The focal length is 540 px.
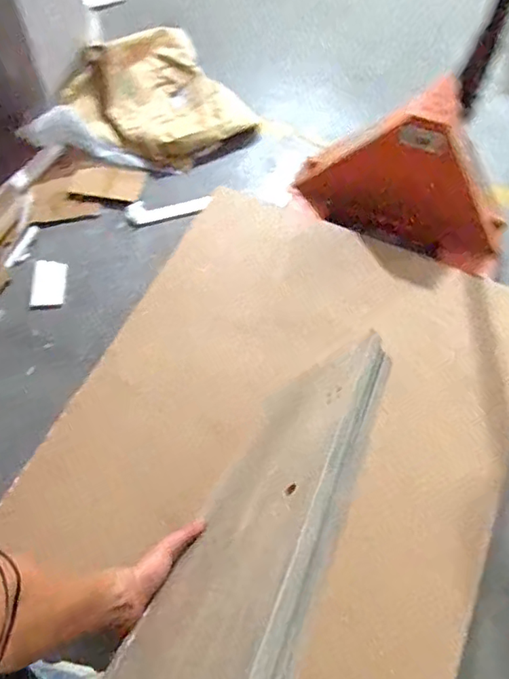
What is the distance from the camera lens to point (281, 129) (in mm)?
1983

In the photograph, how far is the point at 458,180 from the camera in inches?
59.83

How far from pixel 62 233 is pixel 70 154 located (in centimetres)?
35.3

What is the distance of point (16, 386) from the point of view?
1.42 metres

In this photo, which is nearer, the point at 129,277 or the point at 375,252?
the point at 375,252

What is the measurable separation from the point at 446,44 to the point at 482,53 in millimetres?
1000

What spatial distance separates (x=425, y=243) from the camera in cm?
158.2

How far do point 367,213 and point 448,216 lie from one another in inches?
8.88

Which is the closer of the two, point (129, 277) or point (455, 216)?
point (455, 216)

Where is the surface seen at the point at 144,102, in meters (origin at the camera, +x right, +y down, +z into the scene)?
(-0.410, -0.882, 1.932)

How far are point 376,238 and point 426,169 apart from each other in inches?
9.06

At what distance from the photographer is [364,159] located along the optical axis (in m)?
1.61

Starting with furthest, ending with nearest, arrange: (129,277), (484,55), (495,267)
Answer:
(129,277), (495,267), (484,55)

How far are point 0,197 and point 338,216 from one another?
1.13 meters

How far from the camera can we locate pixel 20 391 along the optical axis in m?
1.43

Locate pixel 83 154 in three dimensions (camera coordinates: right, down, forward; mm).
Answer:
(-638, -685, 1913)

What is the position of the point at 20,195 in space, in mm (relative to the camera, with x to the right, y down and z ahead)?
(-815, -499, 1768)

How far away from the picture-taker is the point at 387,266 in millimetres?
1624

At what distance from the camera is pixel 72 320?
1661mm

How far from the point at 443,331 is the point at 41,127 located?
4.972ft

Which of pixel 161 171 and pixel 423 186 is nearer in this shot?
pixel 423 186

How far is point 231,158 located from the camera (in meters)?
1.99

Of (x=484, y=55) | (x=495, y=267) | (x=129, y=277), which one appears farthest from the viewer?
(x=129, y=277)
